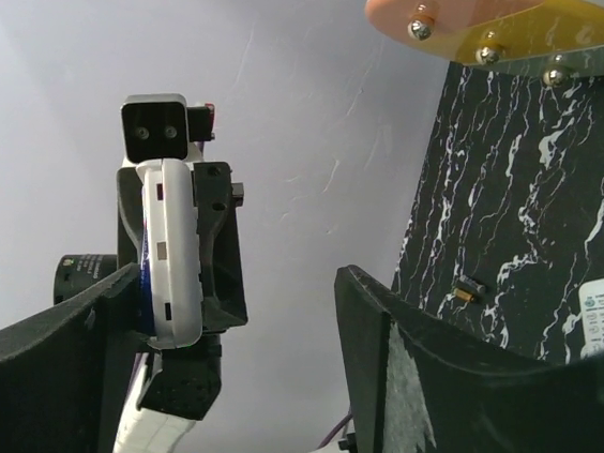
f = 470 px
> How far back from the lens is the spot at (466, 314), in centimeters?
Somewhere near 62.1 centimeters.
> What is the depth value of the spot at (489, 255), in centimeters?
Its depth is about 60.0 centimeters.
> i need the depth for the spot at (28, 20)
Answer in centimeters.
Depth: 61.5 centimeters.
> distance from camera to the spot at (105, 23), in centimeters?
64.1 centimeters from the camera.
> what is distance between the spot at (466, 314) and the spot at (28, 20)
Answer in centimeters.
Just about 72.1 centimeters.
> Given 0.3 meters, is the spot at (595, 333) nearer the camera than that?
Nope
